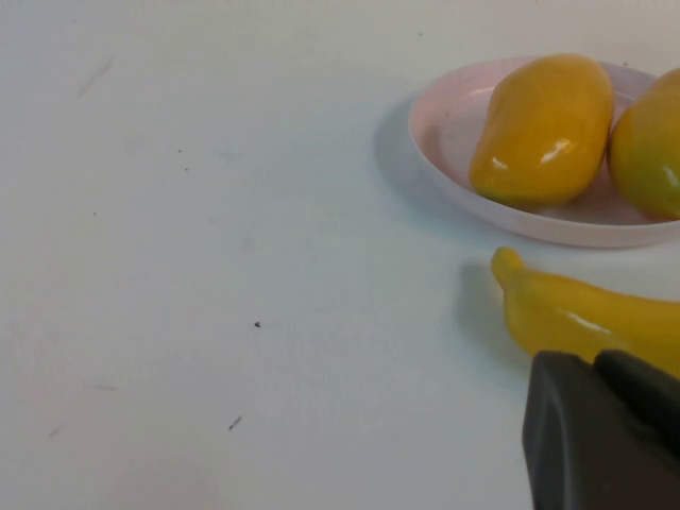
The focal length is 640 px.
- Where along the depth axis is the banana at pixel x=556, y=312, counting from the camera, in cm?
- That's 24.6cm.
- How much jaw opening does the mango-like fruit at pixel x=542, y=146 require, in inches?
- 2.4in or so.
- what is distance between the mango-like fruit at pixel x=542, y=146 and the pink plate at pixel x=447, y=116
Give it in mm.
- My estimate is 111mm.
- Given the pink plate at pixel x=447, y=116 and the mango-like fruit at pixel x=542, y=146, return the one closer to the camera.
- Closer: the mango-like fruit
